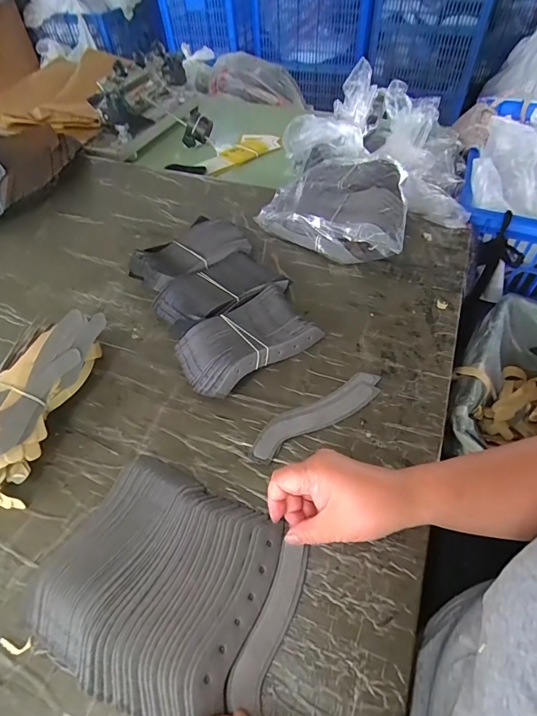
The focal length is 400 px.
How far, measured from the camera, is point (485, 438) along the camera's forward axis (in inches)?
29.91

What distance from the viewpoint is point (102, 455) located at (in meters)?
0.440

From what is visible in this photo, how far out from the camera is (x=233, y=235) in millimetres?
627

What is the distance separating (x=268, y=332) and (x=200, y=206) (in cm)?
36.3

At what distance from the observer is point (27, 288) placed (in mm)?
617

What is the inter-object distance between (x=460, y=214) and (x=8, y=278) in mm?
718

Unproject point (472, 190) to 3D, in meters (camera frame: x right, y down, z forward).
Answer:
(0.326, -0.267, 0.640)

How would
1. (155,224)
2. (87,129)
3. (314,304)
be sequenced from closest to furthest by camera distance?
1. (314,304)
2. (155,224)
3. (87,129)

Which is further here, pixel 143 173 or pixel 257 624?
pixel 143 173

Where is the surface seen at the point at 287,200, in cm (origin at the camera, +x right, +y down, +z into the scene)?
(3.0, -25.3, 64.4)

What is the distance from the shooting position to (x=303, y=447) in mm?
430

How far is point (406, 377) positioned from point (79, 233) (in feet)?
1.941

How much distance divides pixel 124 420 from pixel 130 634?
216 millimetres

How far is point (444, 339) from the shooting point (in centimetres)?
50.4

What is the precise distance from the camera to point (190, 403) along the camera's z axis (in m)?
0.474

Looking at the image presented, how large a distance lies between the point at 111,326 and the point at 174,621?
0.375 meters

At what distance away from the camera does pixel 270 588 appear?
0.348 meters

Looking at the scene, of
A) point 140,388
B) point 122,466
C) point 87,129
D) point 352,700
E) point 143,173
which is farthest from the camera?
point 87,129

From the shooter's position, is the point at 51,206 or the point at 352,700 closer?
the point at 352,700

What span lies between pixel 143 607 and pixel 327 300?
1.344ft

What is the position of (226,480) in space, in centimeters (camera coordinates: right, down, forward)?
(-4.3, 12.7, 41.3)

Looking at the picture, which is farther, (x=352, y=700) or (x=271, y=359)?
(x=271, y=359)

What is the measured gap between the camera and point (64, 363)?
0.454 meters
